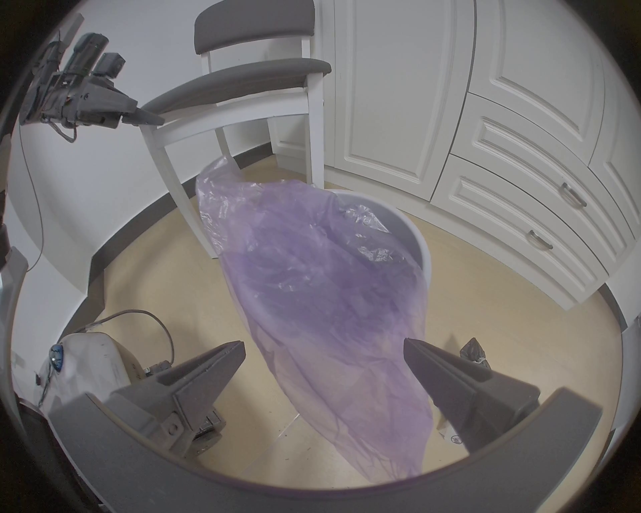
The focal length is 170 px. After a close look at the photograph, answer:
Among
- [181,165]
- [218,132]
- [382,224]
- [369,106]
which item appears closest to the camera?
[382,224]

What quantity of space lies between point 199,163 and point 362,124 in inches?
31.81

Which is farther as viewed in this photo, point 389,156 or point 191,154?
point 191,154

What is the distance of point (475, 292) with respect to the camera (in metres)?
0.391

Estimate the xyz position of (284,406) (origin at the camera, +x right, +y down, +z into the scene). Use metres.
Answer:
(-0.068, 0.284, 0.261)

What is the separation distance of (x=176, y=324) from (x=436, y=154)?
0.868m

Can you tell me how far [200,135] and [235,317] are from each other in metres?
0.888

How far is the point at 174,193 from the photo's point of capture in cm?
31.1

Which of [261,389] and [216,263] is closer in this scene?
[261,389]

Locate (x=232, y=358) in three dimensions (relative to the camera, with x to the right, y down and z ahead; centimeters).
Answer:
(-4.5, 5.3, 7.6)

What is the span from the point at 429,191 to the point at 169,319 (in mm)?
876

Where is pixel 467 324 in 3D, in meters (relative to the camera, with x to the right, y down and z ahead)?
(0.374, 0.171, 0.338)

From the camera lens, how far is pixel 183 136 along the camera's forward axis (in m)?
0.229

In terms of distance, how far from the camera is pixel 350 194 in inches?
10.19

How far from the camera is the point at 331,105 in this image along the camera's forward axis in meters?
0.485

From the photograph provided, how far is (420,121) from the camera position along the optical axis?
367 millimetres

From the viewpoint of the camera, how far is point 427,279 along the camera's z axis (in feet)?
0.517

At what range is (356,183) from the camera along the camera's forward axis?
670 mm

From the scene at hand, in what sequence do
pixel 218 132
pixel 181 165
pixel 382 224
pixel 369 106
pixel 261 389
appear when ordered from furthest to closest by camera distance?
pixel 181 165, pixel 218 132, pixel 369 106, pixel 261 389, pixel 382 224

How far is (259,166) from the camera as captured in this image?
3.076 feet

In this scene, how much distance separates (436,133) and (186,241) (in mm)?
901

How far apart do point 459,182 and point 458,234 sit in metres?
0.198
